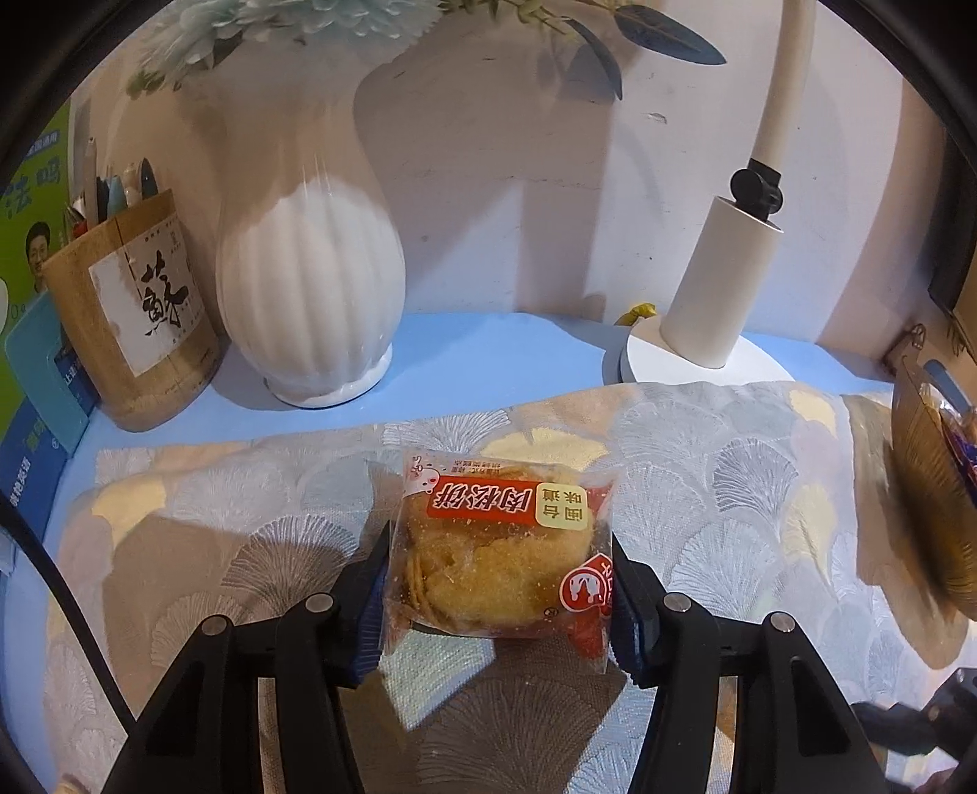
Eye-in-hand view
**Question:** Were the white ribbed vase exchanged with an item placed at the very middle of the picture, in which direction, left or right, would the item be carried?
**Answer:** left

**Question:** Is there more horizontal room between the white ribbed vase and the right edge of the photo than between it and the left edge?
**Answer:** yes

